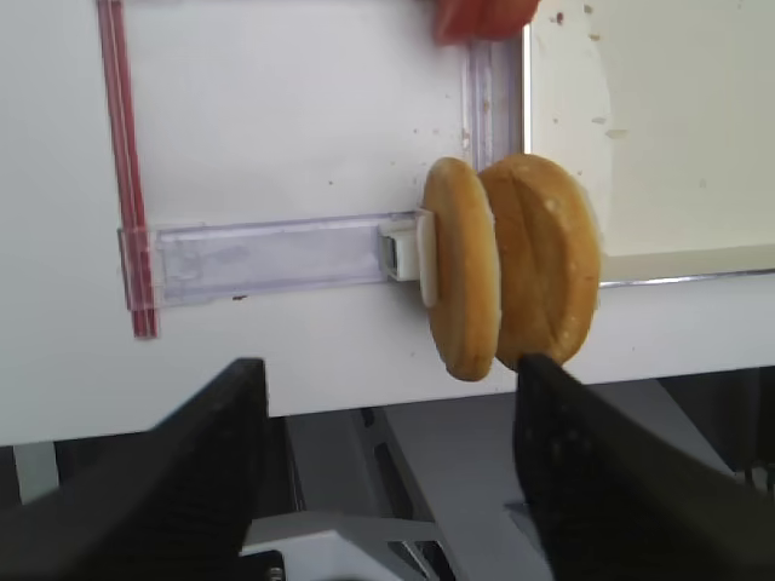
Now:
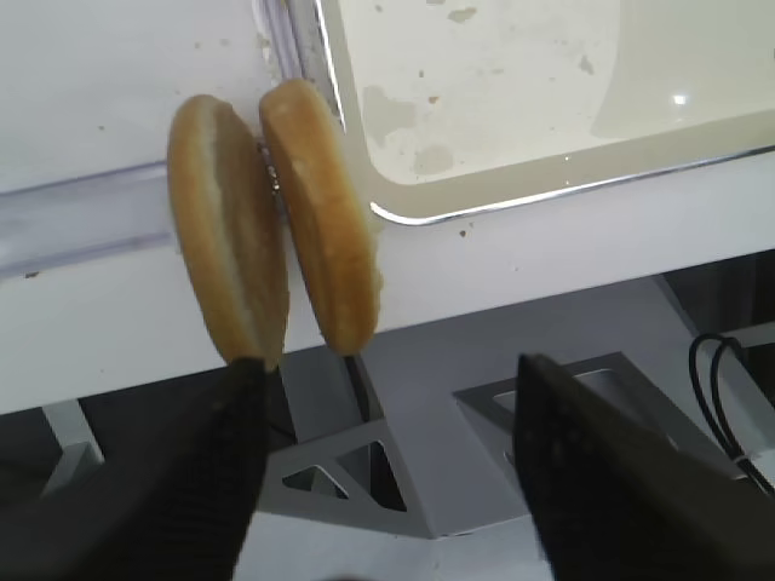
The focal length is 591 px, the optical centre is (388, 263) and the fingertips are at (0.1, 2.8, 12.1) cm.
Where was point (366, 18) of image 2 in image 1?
[547, 127]
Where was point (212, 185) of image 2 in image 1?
[488, 210]
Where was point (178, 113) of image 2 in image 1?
[438, 165]
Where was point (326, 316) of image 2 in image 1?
[543, 330]
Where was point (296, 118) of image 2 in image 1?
[540, 173]
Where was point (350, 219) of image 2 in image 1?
[590, 246]
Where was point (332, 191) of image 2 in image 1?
[578, 223]
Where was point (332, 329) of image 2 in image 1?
[549, 340]
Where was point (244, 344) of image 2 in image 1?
[491, 338]
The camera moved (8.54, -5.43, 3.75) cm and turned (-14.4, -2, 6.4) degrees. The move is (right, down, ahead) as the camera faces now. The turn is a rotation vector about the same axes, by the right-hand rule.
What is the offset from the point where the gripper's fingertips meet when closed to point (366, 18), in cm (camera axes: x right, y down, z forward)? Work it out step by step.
Match in image 1: (547, 127)
Lens distortion: small
Without the rotation = (547, 127) rotated by (14.4, 2, -6.4) degrees = (560, -66)
Shift in x = 560 - 366 = 194 px
Pixels from centre = 560 - 388 = 172 px
Depth = (focal length * move right - pixels from centre * move ahead) / shift = (591 * 8.54 - 172 * 3.75) / 194 = (5047.14 - 645) / 194 = 4402.14 / 194 = 22.7 cm
Right of the camera = (x - centre x) * depth / focal length = (366 - 388) * 22.7 / 591 = -0.8 cm
Down from the camera = (y - centre y) * depth / focal length = (18 - 263) * 22.7 / 591 = -9.4 cm
Offset = (right, down, depth) - fingertips = (-0.8, -9.4, 22.7) - (0.1, 2.8, 12.1) = (-0.9, -12.2, 10.6) cm
Would closing now pinch that exact spot? no
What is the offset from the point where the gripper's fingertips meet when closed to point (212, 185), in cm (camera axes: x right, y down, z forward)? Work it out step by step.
Match in image 1: (488, 210)
Lens distortion: small
Without the rotation = (488, 210) rotated by (14.4, 2, -6.4) degrees = (500, 40)
Shift in x = 500 - 212 = 288 px
Pixels from centre = 500 - 388 = 112 px
Depth = (focal length * move right - pixels from centre * move ahead) / shift = (591 * 8.54 - 112 * 3.75) / 288 = (5047.14 - 420) / 288 = 4627.14 / 288 = 16.1 cm
Right of the camera = (x - centre x) * depth / focal length = (212 - 388) * 16.1 / 591 = -4.8 cm
Down from the camera = (y - centre y) * depth / focal length = (185 - 263) * 16.1 / 591 = -2.1 cm
Offset = (right, down, depth) - fingertips = (-4.8, -2.1, 16.1) - (0.1, 2.8, 12.1) = (-4.9, -4.9, 4.0) cm
Would closing now pinch that exact spot? no
